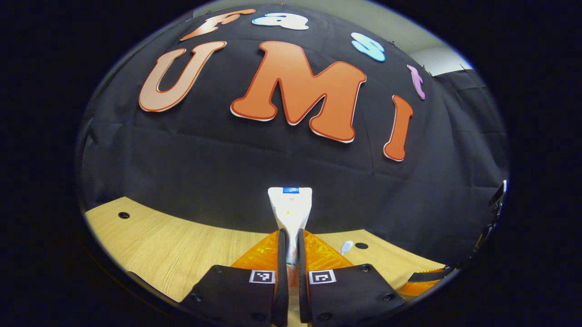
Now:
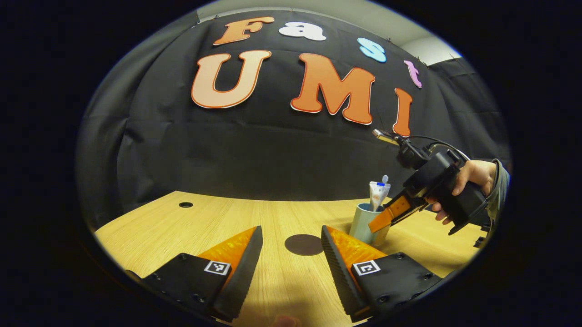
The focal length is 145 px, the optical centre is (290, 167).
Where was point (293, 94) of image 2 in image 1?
[238, 93]
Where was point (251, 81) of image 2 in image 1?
[191, 78]
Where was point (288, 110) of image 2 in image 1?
[227, 116]
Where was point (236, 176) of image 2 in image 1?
[167, 195]
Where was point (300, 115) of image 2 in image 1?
[244, 124]
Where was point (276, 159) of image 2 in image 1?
[207, 182]
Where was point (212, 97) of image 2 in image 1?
[152, 98]
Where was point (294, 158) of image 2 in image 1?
[229, 183]
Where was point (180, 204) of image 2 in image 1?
[119, 213]
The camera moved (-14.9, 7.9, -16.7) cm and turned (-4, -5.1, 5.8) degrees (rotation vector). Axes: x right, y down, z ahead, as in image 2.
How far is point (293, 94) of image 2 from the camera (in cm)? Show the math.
Same point in image 1: (238, 93)
Lens distortion: too large to triangulate
Depth ~ 49.7 cm
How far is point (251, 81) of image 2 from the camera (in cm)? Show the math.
Same point in image 1: (191, 78)
Lens distortion: too large to triangulate
Depth ~ 44.8 cm
